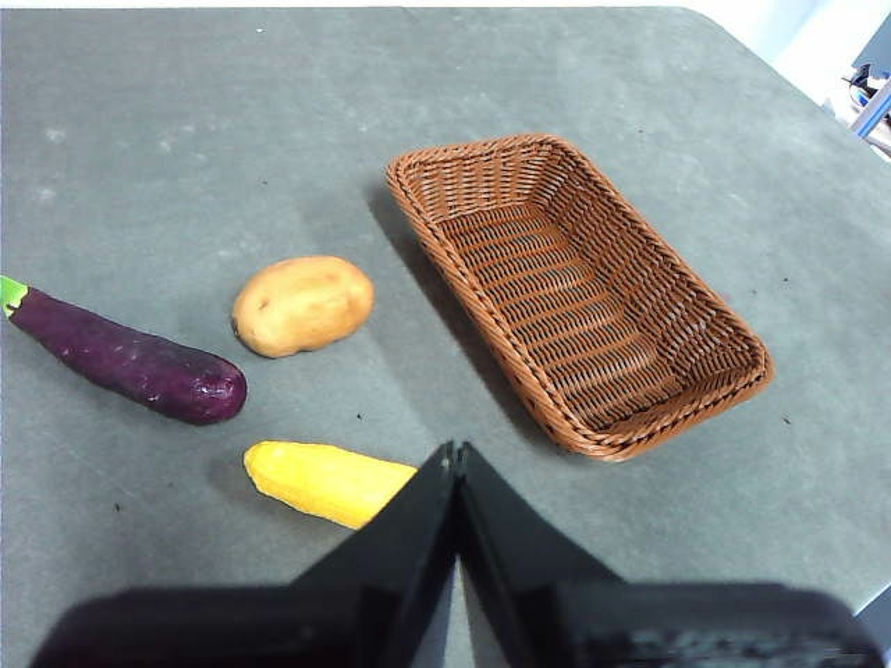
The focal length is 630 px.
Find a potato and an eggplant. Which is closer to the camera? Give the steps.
Potato: pixel (298, 305), depth ≈ 40.0 cm
Eggplant: pixel (187, 383), depth ≈ 36.1 cm
Depths: 36.1 < 40.0
Answer: eggplant
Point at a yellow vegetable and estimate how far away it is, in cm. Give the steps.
Pixel: (341, 486)
Edges: (316, 513), (333, 447)
Size in pixels = sqrt((333 - 316)^2 + (513 - 447)^2) = 68 px
Real size ≈ 3.7 cm
Depth = focal length * real size / size in pixels = 630 * 3.7 / 68 = 34.3 cm
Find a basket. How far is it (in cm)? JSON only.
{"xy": [620, 351], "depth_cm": 49.9}
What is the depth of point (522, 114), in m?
0.70
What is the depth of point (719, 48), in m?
0.95
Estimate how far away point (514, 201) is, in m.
0.58
